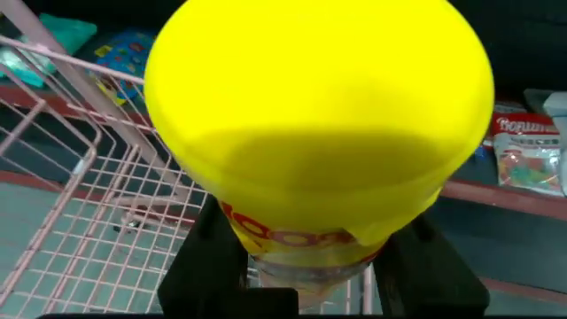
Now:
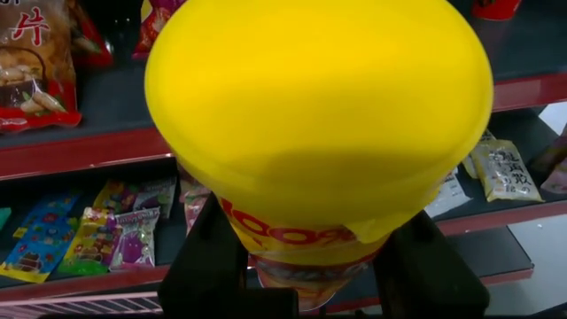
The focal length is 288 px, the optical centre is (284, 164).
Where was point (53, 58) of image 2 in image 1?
out of view
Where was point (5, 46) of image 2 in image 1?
out of view
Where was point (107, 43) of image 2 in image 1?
out of view
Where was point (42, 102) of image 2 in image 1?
out of view
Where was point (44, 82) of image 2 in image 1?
out of view
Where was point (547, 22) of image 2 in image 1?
out of view
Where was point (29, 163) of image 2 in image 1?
out of view
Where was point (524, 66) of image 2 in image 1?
out of view
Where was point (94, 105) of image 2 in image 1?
out of view
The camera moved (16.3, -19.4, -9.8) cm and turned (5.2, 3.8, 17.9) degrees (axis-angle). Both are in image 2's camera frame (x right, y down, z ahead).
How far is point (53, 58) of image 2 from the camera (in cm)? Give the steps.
Same point in image 1: out of view, so can't triangulate
Depth by eye ≈ 35.6 cm
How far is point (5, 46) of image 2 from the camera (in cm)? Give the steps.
Same point in image 1: out of view, so can't triangulate
Depth by eye ≈ 33.8 cm
